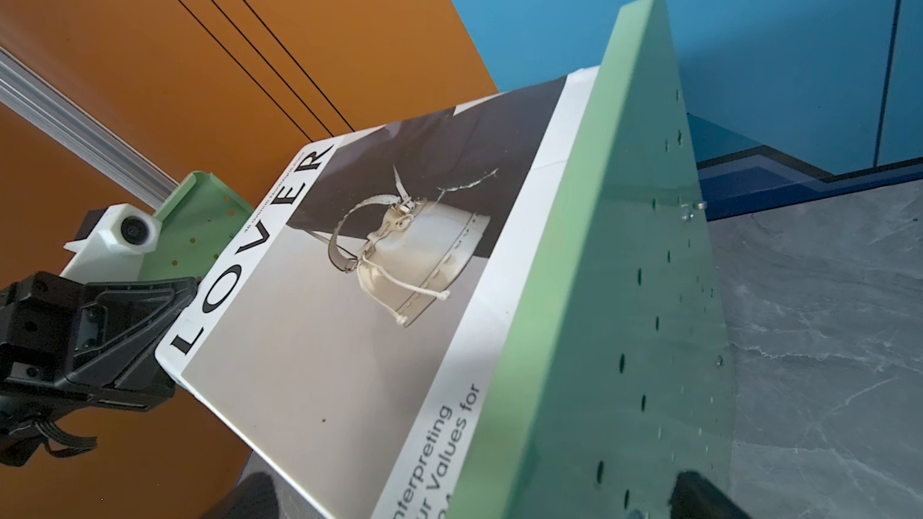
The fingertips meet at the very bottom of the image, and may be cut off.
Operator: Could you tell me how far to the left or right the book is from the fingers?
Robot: Roughly 5.1 centimeters left for the book.
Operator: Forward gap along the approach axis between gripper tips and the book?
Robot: 6.5 centimeters from the fingertips.
